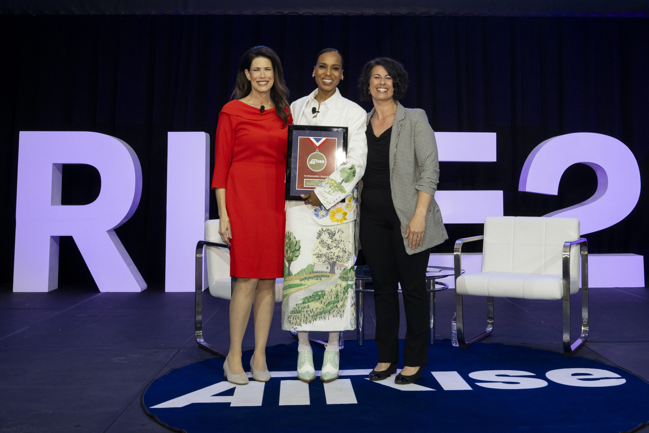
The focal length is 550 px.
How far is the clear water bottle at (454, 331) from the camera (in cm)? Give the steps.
Edge pixels: (454, 313), (457, 347)
Actual size ≈ 19.4 cm
Size in the image = √((457 - 454)² + (347 - 313)²) = 34 px
Distance from the camera = focal length × actual size / size in the image = 550 × 19.4 / 34 = 313.8 cm
